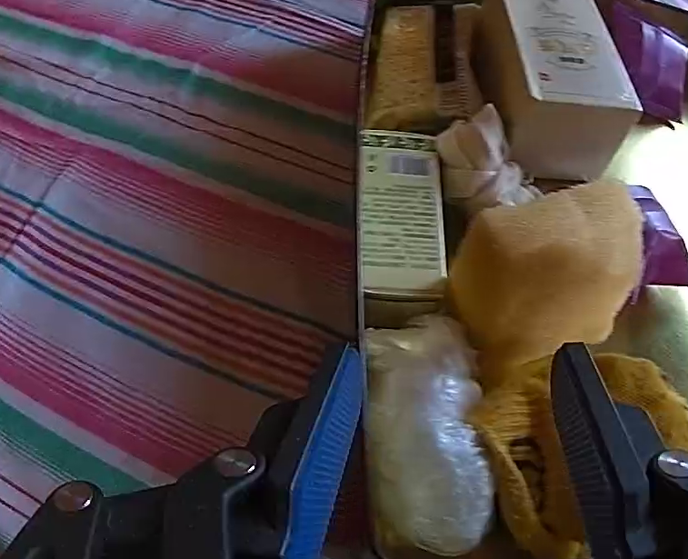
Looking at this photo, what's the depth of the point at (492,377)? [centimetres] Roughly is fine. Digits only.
17
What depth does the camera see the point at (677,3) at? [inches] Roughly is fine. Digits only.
14
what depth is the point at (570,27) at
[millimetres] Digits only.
222
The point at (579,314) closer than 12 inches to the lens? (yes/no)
Yes.
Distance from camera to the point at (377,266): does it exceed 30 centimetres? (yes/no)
No.
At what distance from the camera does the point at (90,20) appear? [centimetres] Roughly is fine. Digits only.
29
